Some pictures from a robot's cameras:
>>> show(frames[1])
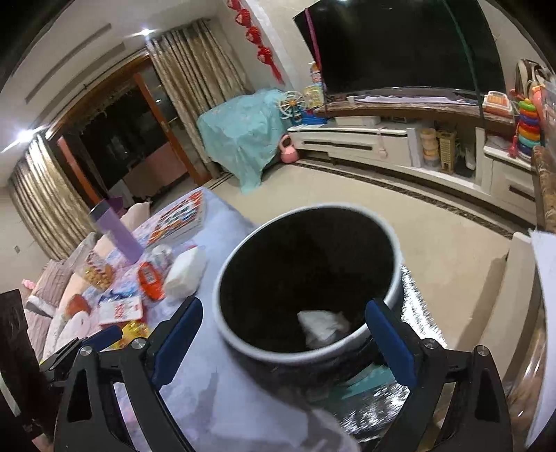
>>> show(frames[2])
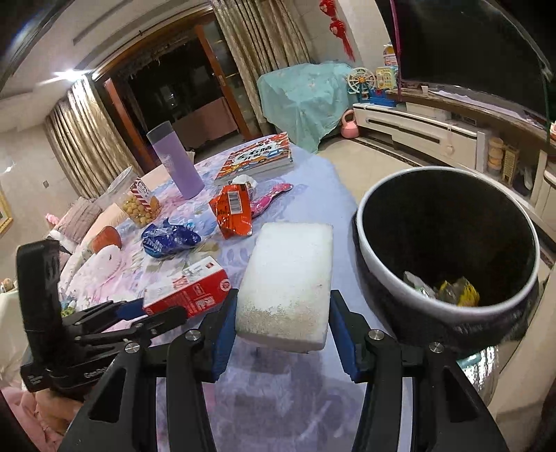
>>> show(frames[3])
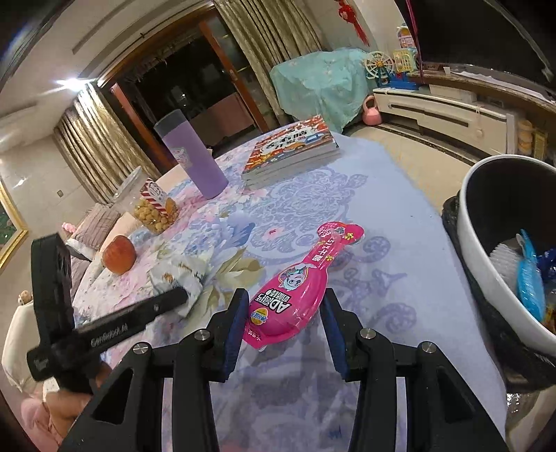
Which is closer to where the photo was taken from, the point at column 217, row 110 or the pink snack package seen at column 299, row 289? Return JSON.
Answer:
{"answer": "pink snack package seen at column 299, row 289"}
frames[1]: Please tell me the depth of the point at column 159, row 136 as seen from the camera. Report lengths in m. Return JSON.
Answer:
{"answer_m": 2.84}
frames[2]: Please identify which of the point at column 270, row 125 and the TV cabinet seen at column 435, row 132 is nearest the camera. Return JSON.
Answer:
{"answer": "TV cabinet seen at column 435, row 132"}
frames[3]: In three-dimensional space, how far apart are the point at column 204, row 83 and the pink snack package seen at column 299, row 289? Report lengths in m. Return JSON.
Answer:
{"answer_m": 3.72}
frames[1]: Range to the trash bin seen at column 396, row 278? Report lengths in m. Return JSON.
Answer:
{"answer_m": 0.16}
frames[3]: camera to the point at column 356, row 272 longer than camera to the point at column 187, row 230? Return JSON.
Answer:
{"answer": false}
